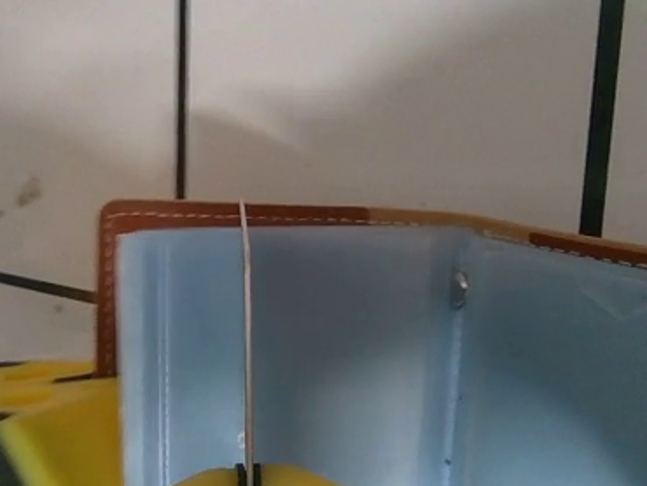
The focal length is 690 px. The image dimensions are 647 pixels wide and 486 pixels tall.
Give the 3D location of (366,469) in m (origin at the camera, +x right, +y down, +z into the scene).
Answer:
(0.007, 0.039, 0.121)

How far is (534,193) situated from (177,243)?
0.07 metres

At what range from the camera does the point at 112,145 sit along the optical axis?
0.19m

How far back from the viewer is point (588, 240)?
130 mm

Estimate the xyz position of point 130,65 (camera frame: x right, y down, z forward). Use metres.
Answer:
(-0.053, -0.049, 0.186)

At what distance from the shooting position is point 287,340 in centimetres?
11.9

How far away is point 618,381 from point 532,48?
0.215 ft

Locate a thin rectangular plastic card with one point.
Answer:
[247, 352]

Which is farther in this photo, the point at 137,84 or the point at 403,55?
the point at 137,84

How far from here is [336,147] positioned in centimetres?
15.7

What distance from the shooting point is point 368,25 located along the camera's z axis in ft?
0.49

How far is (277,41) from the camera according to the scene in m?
0.16

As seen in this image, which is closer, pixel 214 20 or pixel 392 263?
pixel 392 263

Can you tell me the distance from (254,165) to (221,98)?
0.02 meters

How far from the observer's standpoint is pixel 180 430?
11.8 cm

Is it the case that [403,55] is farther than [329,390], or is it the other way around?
[403,55]

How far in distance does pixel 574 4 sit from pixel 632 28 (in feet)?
0.04

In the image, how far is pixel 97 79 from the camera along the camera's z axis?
19.3cm
